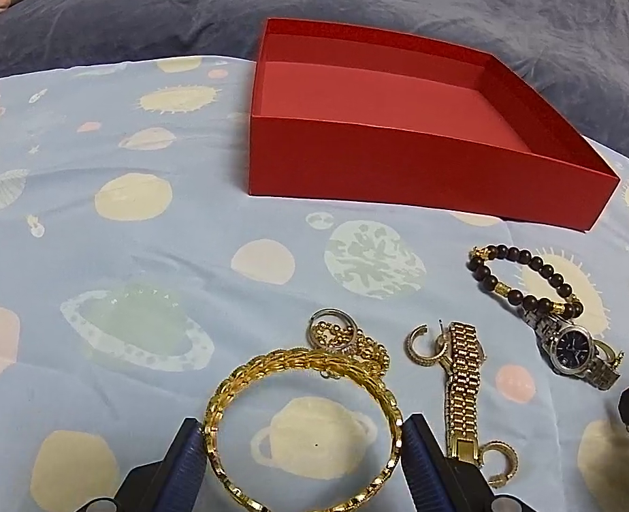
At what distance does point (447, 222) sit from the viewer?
23.8cm

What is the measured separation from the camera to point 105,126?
0.907ft

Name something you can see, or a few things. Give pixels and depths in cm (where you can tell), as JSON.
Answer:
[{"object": "gold cuff bangle", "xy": [304, 429]}, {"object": "silver watch", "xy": [572, 348], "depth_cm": 17.3}, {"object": "dark bead bracelet", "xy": [525, 279]}, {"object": "red box", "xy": [427, 171], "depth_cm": 22.6}, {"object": "planet-print cloth", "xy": [32, 288], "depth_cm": 16.8}, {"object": "gold watch", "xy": [460, 388], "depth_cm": 15.9}]

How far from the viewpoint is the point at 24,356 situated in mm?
142

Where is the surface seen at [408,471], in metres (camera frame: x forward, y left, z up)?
(0.105, -0.027, -0.059)

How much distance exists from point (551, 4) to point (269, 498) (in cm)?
141.2

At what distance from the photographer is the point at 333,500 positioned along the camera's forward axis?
12.3 centimetres

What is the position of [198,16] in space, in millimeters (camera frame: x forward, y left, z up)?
(716, 221, 482)

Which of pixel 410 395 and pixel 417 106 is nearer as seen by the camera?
pixel 410 395

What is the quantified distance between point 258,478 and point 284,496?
0.011 m

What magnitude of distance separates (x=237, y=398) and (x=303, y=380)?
26 mm

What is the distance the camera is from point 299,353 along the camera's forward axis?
5.36 inches

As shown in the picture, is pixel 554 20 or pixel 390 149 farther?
pixel 554 20

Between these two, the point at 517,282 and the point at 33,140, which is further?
the point at 33,140

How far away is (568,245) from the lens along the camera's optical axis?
24.8 centimetres

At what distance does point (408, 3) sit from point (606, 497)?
92.2 centimetres

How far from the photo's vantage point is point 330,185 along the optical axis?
0.230 meters

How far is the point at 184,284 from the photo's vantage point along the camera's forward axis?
18.1cm
